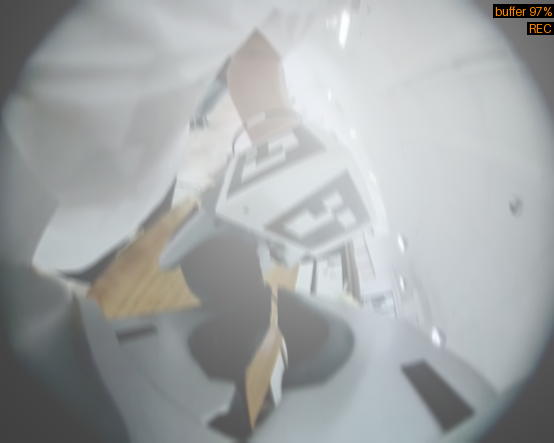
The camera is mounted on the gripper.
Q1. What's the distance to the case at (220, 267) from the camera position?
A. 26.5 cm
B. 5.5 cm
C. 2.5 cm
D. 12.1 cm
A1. D

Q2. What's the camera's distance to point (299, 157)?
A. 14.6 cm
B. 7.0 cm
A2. B

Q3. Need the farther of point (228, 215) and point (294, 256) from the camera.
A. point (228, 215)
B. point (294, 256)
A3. B

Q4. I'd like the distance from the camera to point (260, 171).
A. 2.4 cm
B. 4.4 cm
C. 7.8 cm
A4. C

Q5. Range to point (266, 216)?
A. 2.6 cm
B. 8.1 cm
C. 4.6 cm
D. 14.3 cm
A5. B

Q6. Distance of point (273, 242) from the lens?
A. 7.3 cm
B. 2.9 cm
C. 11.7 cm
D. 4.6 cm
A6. C

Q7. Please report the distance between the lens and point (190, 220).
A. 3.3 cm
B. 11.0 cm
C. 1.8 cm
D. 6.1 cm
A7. B

